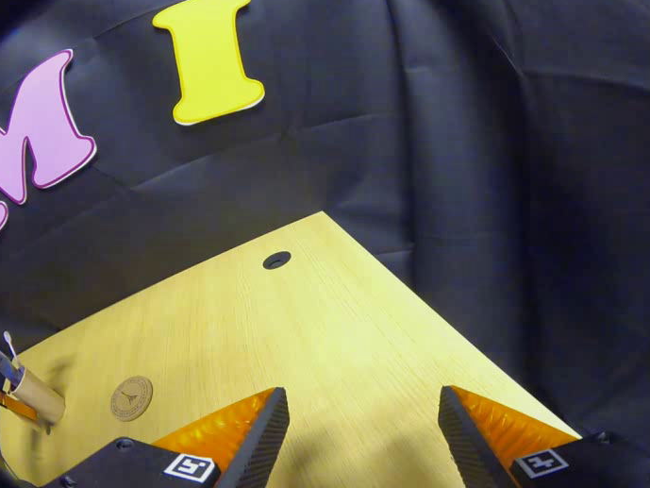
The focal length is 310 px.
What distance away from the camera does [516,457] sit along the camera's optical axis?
0.195 feet

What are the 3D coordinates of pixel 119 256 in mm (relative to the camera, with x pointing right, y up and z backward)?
(-442, -21, -541)

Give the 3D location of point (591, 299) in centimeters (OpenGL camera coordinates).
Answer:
(42.4, -9.5, -34.0)

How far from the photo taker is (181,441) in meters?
0.083

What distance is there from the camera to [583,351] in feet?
1.211

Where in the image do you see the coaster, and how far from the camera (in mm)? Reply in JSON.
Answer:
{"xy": [131, 397], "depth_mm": 304}

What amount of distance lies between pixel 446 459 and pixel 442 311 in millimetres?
542

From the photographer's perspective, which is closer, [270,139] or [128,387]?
[128,387]

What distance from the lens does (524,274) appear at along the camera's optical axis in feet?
1.638

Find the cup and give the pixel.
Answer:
(33, 395)

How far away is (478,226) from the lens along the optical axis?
526 millimetres

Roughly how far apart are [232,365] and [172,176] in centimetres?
40.1

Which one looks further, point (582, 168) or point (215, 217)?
point (215, 217)

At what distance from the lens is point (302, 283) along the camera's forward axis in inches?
17.89

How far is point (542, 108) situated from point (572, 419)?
727 millimetres

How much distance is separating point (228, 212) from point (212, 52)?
1.202 ft

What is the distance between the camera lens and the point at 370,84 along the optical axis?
533mm

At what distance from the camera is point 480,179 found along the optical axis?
0.485 meters

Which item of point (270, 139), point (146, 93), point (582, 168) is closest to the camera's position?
point (582, 168)
